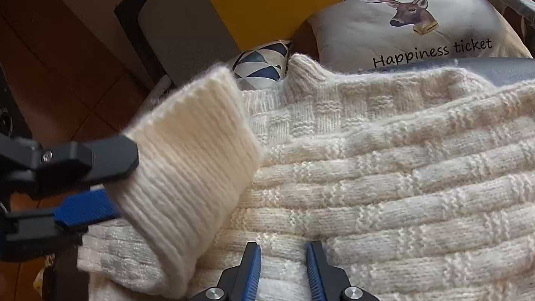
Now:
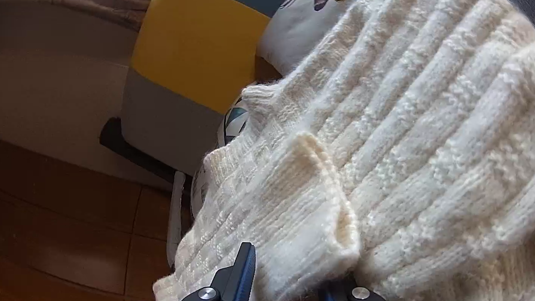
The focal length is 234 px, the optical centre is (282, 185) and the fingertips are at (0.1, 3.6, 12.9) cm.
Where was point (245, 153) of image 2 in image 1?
[259, 112]
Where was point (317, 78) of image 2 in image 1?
[378, 100]
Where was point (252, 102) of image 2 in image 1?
[298, 71]
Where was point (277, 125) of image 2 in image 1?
[311, 111]
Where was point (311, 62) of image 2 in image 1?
[381, 82]
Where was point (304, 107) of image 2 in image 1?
[348, 115]
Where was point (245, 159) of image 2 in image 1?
[257, 119]
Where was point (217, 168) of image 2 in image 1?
[221, 103]
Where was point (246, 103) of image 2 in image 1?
[287, 65]
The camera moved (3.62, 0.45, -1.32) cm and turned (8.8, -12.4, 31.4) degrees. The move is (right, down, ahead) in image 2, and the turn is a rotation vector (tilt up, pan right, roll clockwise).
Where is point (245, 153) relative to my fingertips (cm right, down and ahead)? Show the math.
In image 1: (259, 112)
Lens distortion: small
Without the rotation = (259, 112) rotated by (-8.8, 12.4, -31.4) degrees = (284, 157)
Parallax in x = 284 − 245 = 39 px
Pixels from centre = 284 − 282 = 2 px
Depth = (focal length × move right − pixels from centre × move ahead) / parallax = (234 × 3.62 − 2 × (-1.32)) / 39 = (847.08 − (-2.64)) / 39 = 849.72 / 39 = 21.8 cm
Right of the camera = (x − centre x) × depth / focal length = (245 − 282) × 21.8 / 234 = -3.4 cm
Down from the camera = (y − centre y) × depth / focal length = (153 − 185) × 21.8 / 234 = -3.0 cm
From the fingertips = (right, down, depth) − fingertips = (-3.4, -3.0, 21.8) − (0.1, 3.6, 12.9) = (-3.5, -6.6, 8.9) cm
Between the fingers? no
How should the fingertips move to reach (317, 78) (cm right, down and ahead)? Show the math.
In image 1: (378, 100)
Lens distortion: significant, but it mostly cancels in the depth
Without the rotation = (378, 100) rotated by (-8.8, 12.4, -31.4) degrees = (379, 80)
Parallax in x = 379 − 317 = 62 px
Pixels from centre = 379 − 282 = 97 px
Depth = (focal length × move right − pixels from centre × move ahead) / parallax = (234 × 3.62 − 97 × (-1.32)) / 62 = (847.08 − (-128.04)) / 62 = 975.12 / 62 = 15.7 cm
Right of the camera ≈ 2.5 cm
Down from the camera ≈ -7.9 cm
From the fingertips = (right, down, depth) − fingertips = (2.5, -7.9, 15.7) − (0.1, 3.6, 12.9) = (2.4, -11.5, 2.8) cm
Between the fingers? no
